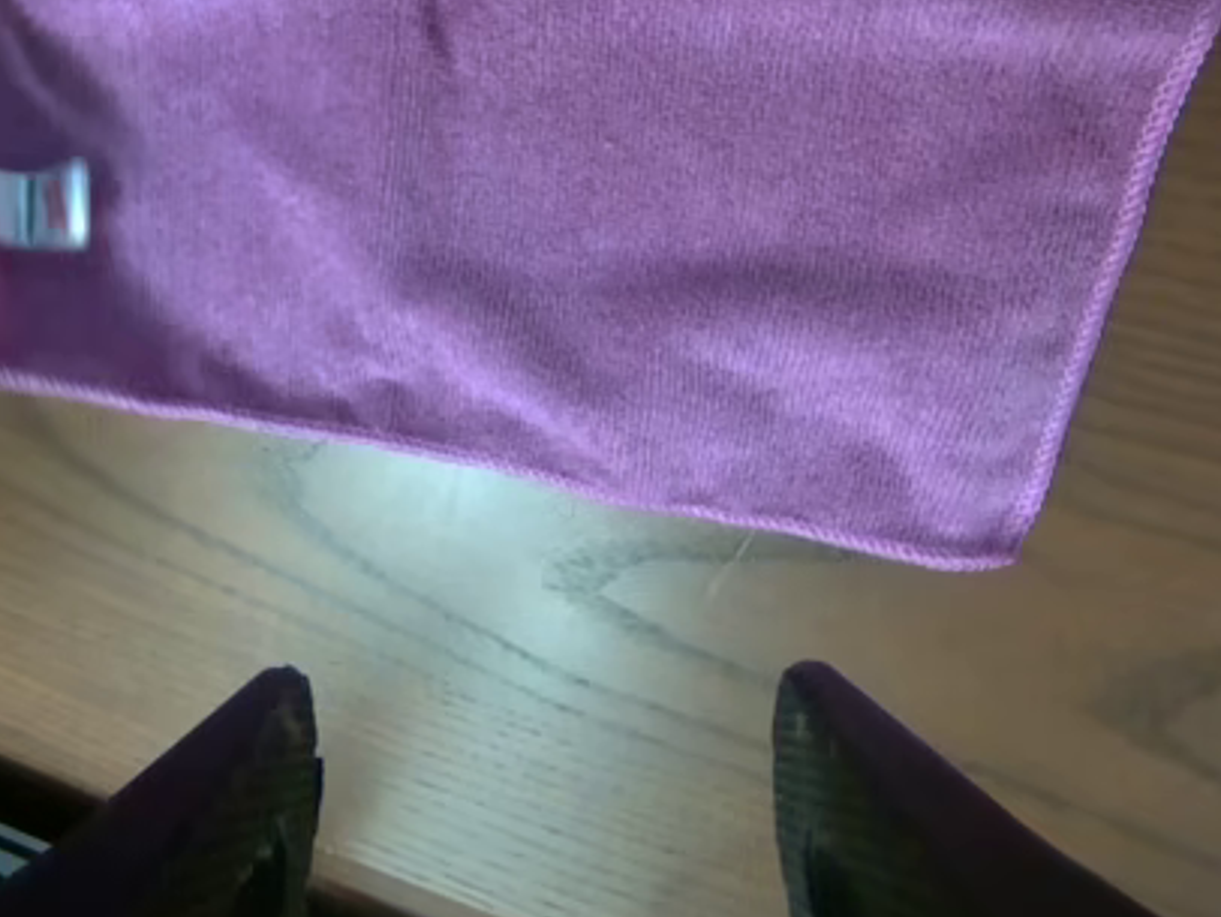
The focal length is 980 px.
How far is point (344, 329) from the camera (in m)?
0.26
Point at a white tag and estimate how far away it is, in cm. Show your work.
Pixel: (22, 205)
Opposite edges: (21, 247), (23, 171)
Apparent span = sqrt((23 - 21)^2 + (247 - 171)^2) = 76 px
Real span: about 2.1 cm
Depth = focal length * real span / apparent span = 980 * 2.1 / 76 = 27.1 cm
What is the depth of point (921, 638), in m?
0.25
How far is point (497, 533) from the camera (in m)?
0.27
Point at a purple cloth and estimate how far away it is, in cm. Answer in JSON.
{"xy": [618, 148], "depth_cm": 22.6}
